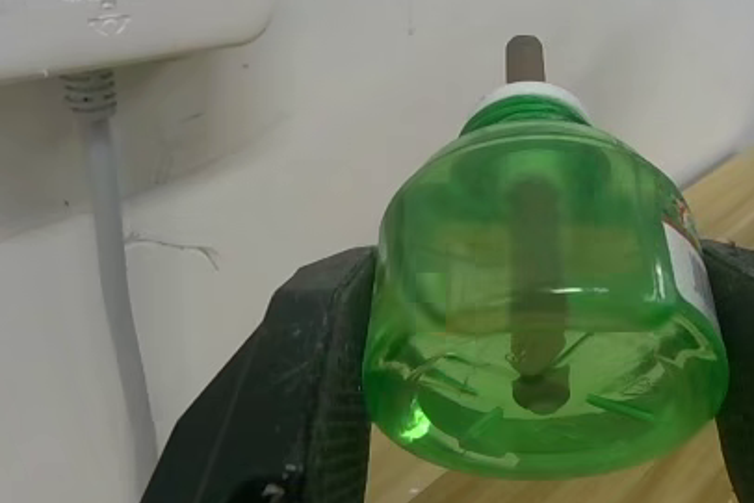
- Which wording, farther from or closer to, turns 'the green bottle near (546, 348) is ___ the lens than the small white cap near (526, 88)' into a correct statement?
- closer to
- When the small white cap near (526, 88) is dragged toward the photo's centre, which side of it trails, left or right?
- right
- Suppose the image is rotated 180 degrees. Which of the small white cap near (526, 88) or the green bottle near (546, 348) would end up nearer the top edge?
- the green bottle
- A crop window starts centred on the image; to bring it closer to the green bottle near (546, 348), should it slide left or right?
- right
